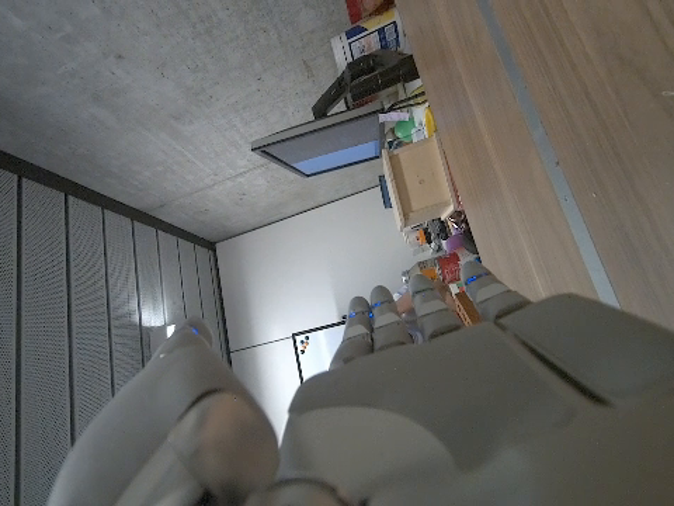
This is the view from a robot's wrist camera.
Estimate depth: point (157, 323). Use mm. Just the number.
Answer:
1746
How far does the camera sit from point (247, 56) (mm)? Just the number.
Answer:
1158
Between point (86, 160) and point (617, 286), which is at greater depth?
Answer:
point (86, 160)
Depth estimate for point (306, 236), please. Use mm. Just the number.
Answer:
2427
how far between point (306, 236) and point (86, 160)
Use mm. Just the number.
Answer:
1439
how far past point (511, 122) is point (141, 61), depth-wise
Use mm. Just the number.
Answer:
740
Not the pixel distance, the real one: how far is point (247, 56) from point (511, 122) (mm)? Just the number.
Answer:
1131
